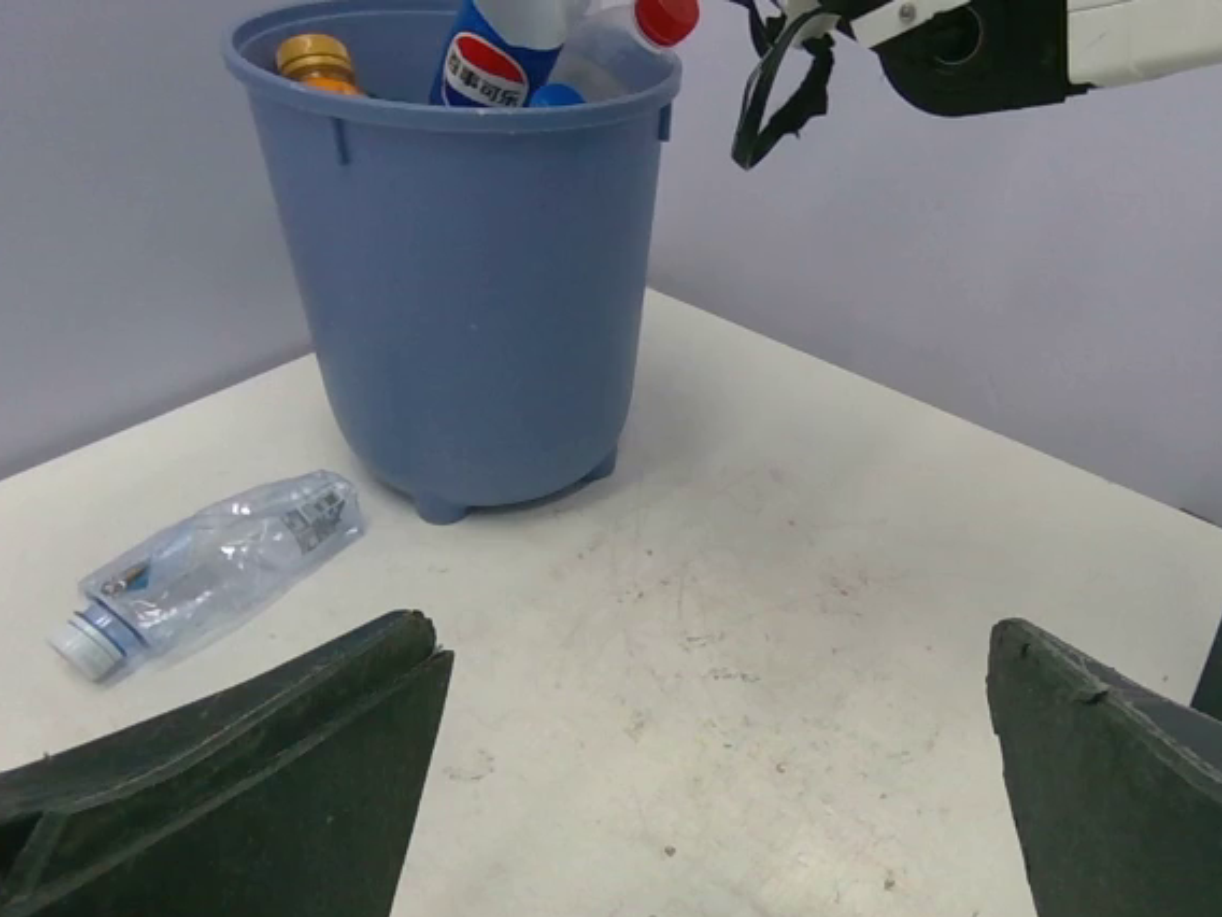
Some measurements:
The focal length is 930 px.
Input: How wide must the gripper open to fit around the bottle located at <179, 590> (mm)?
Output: 66 mm.
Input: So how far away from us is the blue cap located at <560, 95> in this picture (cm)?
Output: 48.0 cm.
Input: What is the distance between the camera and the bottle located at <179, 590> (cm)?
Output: 52.3 cm.
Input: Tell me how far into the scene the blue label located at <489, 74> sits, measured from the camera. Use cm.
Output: 46.6 cm.
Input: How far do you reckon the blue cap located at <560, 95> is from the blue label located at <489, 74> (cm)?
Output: 3.6 cm.
